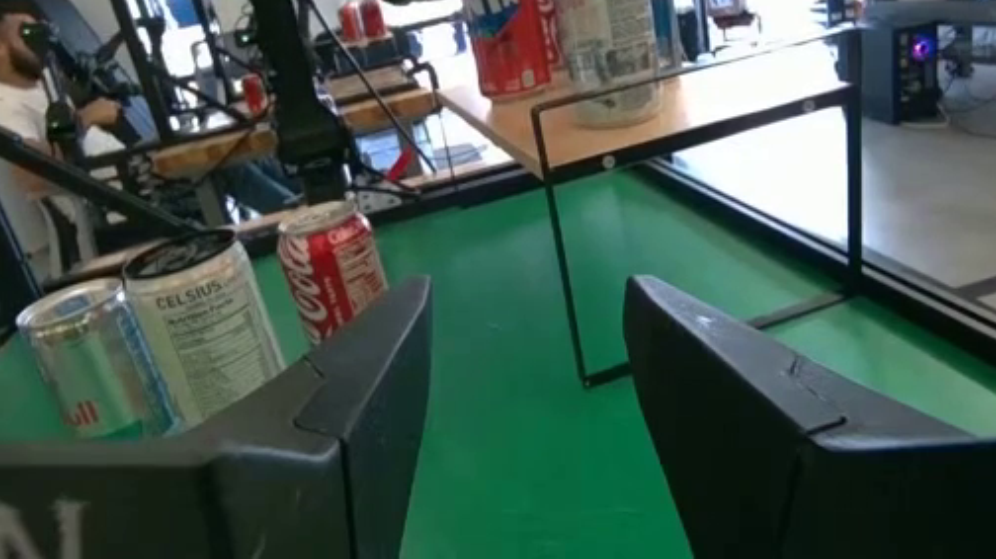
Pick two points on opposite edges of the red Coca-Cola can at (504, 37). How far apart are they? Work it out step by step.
Physical span ~ 6.4 cm
Edge pixels: (472, 44), (544, 30)
Span in the image = sqrt((544 - 472)**2 + (44 - 30)**2) = 73 px
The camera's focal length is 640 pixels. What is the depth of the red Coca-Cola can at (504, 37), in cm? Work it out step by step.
Distance = focal length * physical span / span in the image = 640 * 6.4 / 73 = 56.1 cm
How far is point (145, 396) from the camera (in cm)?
40.9
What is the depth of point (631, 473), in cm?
34.3
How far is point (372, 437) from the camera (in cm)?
6.9
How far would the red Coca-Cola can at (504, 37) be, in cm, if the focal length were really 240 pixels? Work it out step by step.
Distance = focal length * physical span / span in the image = 240 * 6.4 / 73 = 21.0 cm
